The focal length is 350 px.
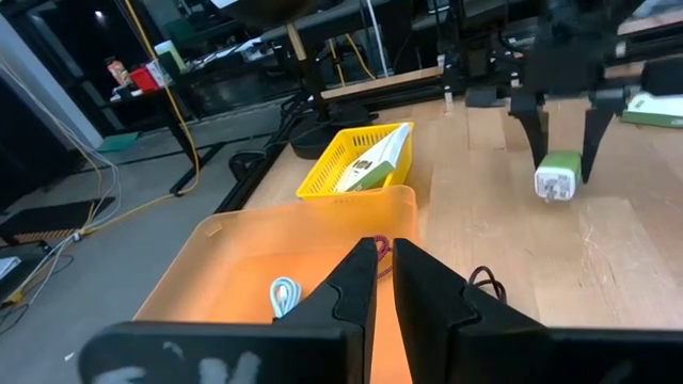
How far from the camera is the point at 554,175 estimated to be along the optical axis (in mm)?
322

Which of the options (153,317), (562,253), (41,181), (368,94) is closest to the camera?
(562,253)

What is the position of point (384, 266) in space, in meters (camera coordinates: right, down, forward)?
(0.040, 0.071, 0.348)

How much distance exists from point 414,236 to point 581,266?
13.9cm

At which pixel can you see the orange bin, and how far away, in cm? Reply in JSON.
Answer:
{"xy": [213, 266], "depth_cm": 40.8}

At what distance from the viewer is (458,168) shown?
44.6 cm

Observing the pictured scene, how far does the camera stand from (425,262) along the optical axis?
0.282ft

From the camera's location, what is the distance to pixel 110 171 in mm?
3796

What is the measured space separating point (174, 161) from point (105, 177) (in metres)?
0.949

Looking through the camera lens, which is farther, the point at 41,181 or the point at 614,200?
the point at 41,181

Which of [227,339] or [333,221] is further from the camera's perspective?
[333,221]

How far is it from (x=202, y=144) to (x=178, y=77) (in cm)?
139.8

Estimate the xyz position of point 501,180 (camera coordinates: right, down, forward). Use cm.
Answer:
(18.1, -1.7, 39.9)

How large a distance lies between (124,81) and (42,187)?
8.038 feet

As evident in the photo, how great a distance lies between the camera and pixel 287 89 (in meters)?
3.467

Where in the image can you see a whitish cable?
[284,293]

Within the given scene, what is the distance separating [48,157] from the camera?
388.4 cm

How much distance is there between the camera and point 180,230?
7.533ft

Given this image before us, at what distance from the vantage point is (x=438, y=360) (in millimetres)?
67
